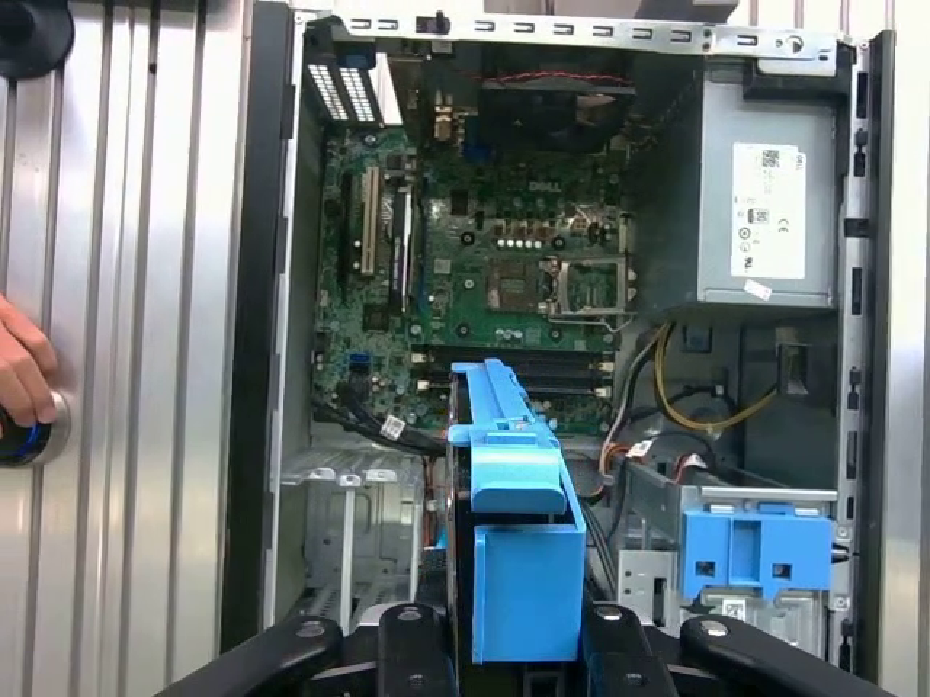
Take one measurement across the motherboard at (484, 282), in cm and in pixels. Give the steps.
Real span ≈ 24.3 cm
Endpoints: (322, 273), (626, 290)
Span in the image = √((626 - 322)² + (290 - 273)²) = 304 px
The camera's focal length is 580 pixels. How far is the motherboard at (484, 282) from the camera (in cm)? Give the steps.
Depth = focal length × real span / span in the image = 580 × 24.3 / 304 = 46.4 cm
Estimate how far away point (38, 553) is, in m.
0.482
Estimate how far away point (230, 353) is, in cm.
49.0
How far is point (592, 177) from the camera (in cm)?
47.4
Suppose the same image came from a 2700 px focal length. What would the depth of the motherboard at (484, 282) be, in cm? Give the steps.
Depth = focal length × real span / span in the image = 2700 × 24.3 / 304 = 215.8 cm
